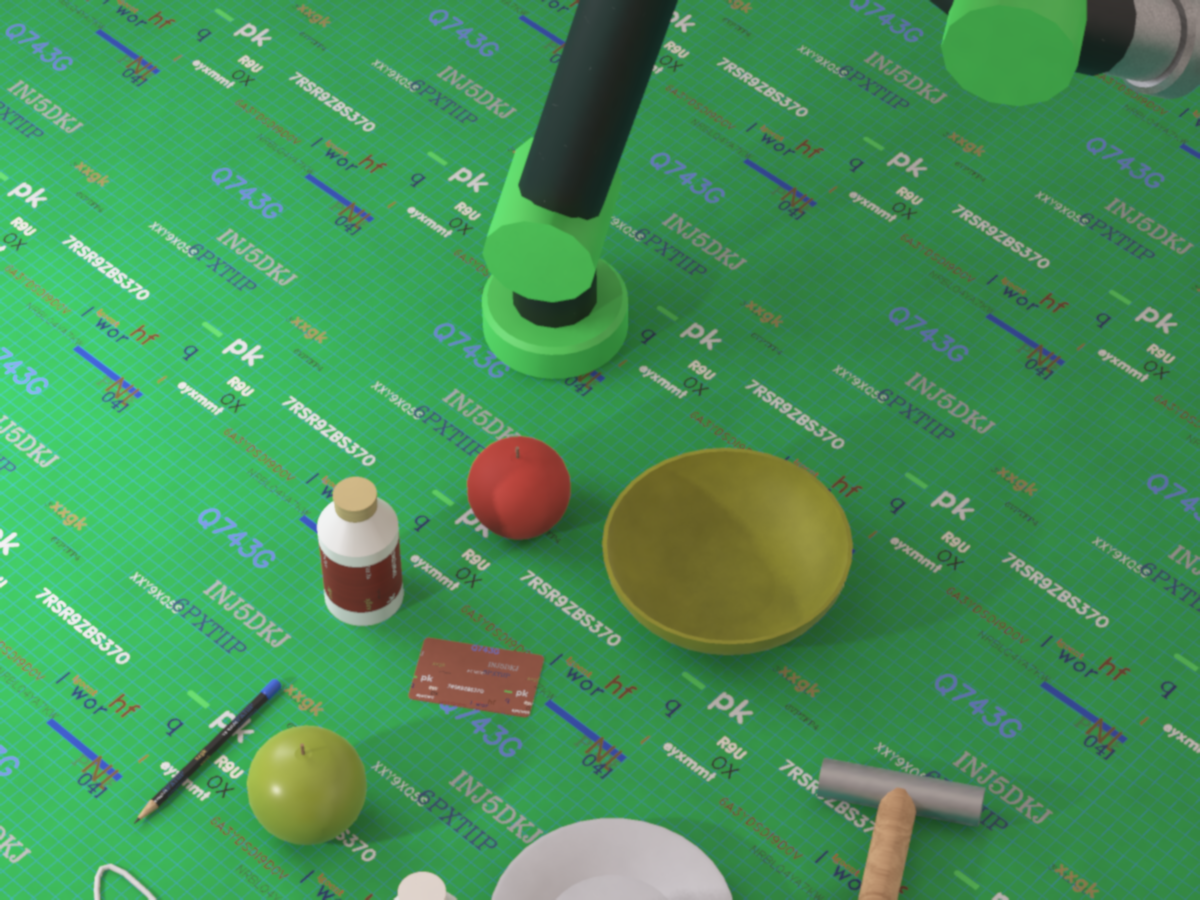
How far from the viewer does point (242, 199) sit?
2797mm

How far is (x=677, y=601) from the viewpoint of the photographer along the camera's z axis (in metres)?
2.536

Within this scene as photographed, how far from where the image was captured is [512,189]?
259.2 cm

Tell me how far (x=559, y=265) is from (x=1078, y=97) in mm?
517

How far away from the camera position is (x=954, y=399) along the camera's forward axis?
2.660 metres

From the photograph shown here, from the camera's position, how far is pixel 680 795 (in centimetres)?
243.5

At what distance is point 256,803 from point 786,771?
0.362 m

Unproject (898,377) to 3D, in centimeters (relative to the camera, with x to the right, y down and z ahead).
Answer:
(22.3, -5.4, 267.4)

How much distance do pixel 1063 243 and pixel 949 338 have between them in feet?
0.443

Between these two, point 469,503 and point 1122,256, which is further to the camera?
point 1122,256

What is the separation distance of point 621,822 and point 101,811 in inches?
13.92

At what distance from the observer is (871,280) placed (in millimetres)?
2737

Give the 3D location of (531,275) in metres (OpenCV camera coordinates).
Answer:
(-0.050, -0.127, 2.601)

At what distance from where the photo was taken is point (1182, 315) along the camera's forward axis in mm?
2712

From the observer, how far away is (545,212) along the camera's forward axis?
256.3 centimetres

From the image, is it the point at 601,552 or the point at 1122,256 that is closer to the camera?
the point at 601,552

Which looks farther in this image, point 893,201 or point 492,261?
point 893,201
